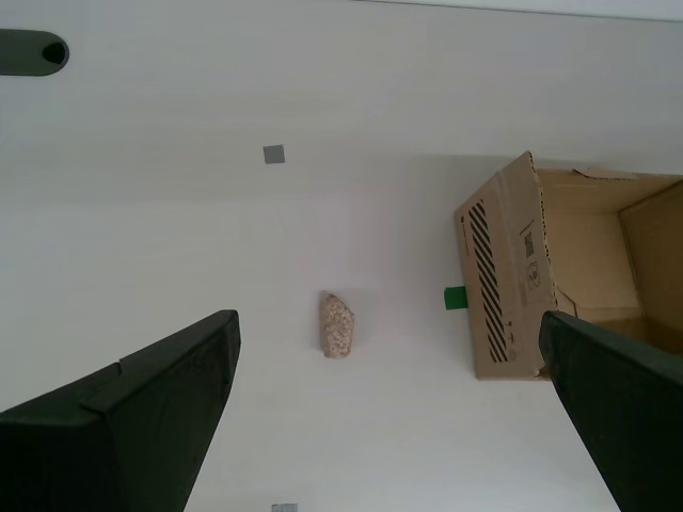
Prompt: Give the depth of pixel <520, 117> relative to the camera. (Unit: millimeters) Digits only.
Response: 545

Prompt: Give the depth of pixel <656, 272> relative to the camera. (Unit: millimeters) Digits only.
Response: 484

Prompt: Give the depth of pixel <170, 158> relative to the camera. (Unit: millimeters) Digits only.
Response: 460

Prompt: Give the depth of pixel <348, 276> relative to the camera. (Unit: millimeters) Digits only.
Response: 456

Prompt: Give the depth of pixel <69, 253> relative to the camera. (Unit: millimeters) Digits only.
Response: 420

Prompt: Give the depth of pixel <446, 152> relative to the camera. (Unit: millimeters) Digits only.
Response: 515

Prompt: Depth reading at pixel <511, 83>? (Unit: millimeters) Digits only.
Response: 558

